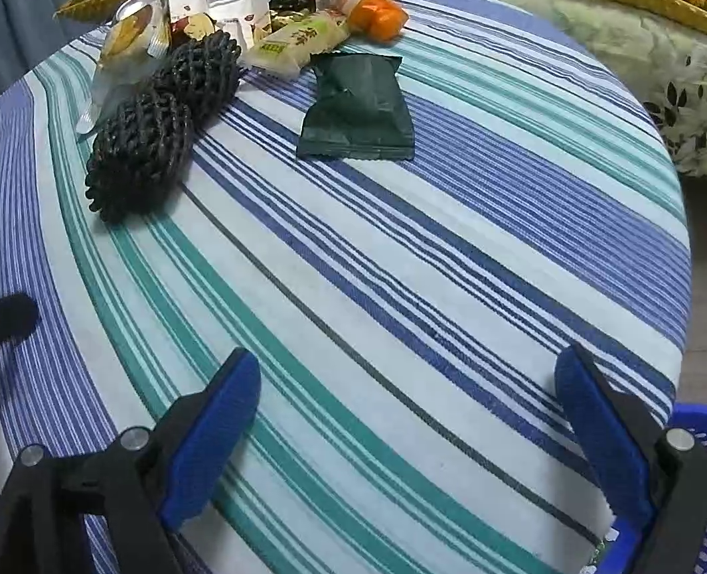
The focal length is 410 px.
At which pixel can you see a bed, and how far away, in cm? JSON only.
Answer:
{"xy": [702, 30], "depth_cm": 33.3}

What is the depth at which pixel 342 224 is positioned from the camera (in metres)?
0.155

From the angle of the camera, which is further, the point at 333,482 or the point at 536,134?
the point at 536,134

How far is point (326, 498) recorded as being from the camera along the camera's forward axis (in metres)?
0.102

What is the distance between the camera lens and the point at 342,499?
101 millimetres

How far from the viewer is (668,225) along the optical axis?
0.141 metres

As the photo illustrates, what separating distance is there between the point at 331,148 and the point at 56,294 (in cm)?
14.4

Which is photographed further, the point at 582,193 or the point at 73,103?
the point at 73,103

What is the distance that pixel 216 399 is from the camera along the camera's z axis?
96 mm

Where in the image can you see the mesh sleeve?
[159, 129]

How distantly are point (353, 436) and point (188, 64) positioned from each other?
0.190 meters

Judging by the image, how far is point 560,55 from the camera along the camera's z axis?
0.768ft

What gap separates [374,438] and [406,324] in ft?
0.125

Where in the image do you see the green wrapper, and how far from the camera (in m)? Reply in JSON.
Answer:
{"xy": [357, 109], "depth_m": 0.179}

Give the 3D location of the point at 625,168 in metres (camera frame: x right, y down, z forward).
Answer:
(0.133, -0.057, 0.163)

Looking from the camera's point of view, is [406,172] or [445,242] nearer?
[445,242]

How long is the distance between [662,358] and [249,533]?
0.142 meters

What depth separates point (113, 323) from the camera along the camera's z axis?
0.138m

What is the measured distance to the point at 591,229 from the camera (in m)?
0.144

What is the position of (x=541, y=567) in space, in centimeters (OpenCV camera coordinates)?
(4.7, 7.8, 8.3)

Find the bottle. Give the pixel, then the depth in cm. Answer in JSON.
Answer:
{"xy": [368, 3], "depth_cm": 23.2}
